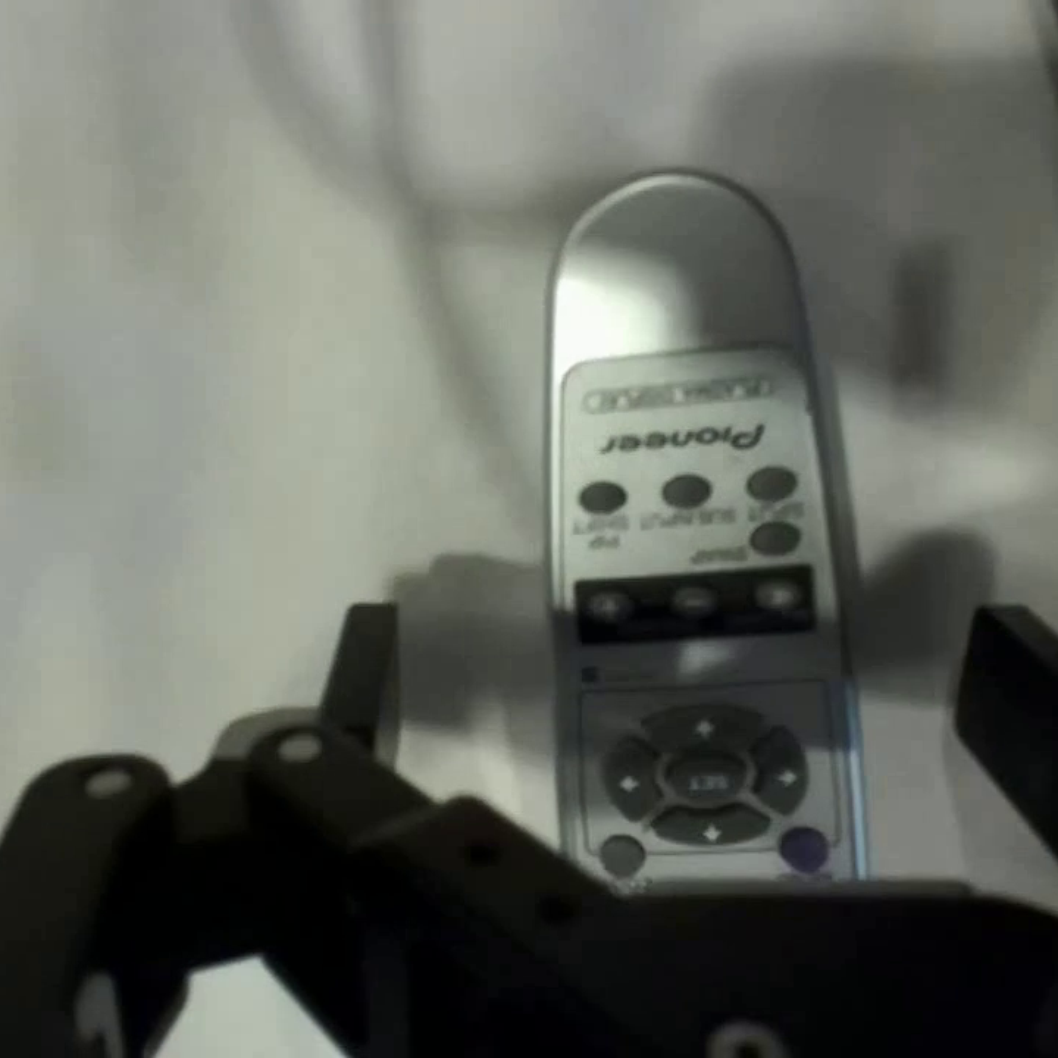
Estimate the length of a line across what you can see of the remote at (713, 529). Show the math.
Actual span ≈ 4.1 cm
Edges: (550, 537), (836, 523)
Span in pixels = √((836 − 550)² + (537 − 523)²) = 286 px
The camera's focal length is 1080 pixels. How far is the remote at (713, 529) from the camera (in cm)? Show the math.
Distance = focal length × actual span / span in pixels = 1080 × 4.1 / 286 = 15.5 cm
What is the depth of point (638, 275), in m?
0.154
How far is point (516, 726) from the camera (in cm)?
18.4
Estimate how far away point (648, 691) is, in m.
0.163
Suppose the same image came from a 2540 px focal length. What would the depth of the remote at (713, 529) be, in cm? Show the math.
Distance = focal length × actual span / span in pixels = 2540 × 4.1 / 286 = 36.4 cm
